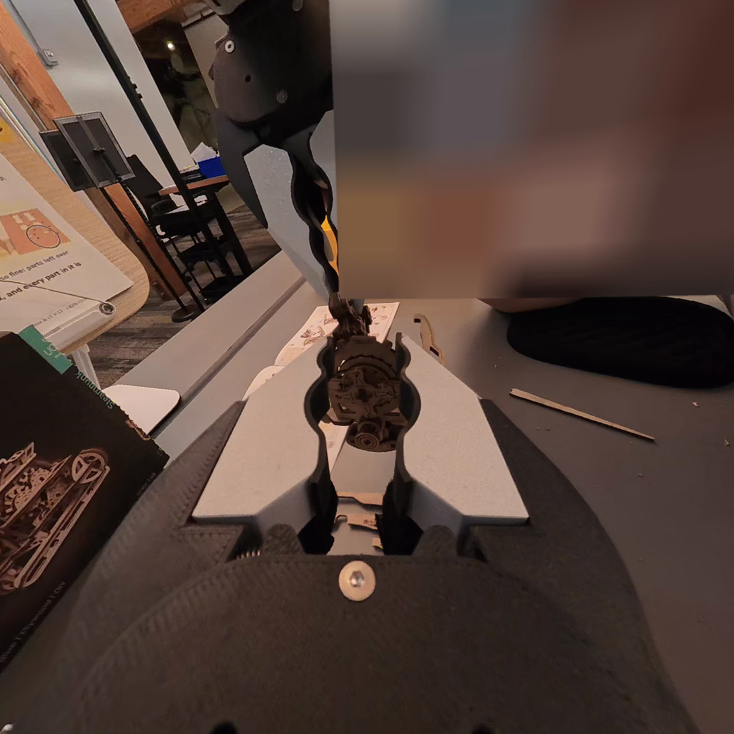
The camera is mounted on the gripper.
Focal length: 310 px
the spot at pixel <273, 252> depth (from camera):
321.8 centimeters
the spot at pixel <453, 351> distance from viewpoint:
35.8 centimeters
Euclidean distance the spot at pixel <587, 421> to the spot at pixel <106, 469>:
40.5 centimeters
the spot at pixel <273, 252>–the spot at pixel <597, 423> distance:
342.1 centimeters
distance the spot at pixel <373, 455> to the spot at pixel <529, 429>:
13.5 centimeters
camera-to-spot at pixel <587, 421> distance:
25.5 centimeters
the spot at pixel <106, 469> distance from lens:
26.1 centimeters
